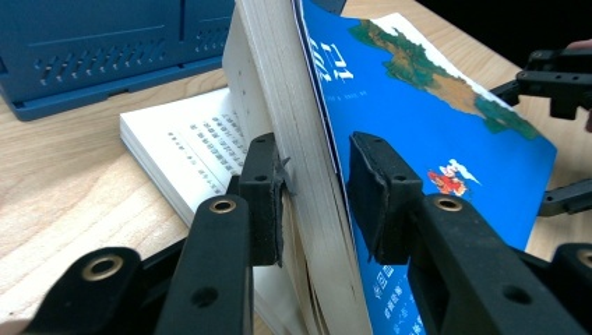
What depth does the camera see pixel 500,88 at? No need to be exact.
26 cm
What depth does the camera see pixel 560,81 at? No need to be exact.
23 cm
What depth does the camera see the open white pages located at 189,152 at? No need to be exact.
15 cm
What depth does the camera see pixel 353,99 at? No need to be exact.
18 cm
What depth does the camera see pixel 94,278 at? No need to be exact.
5 cm
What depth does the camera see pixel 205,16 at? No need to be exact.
18 cm
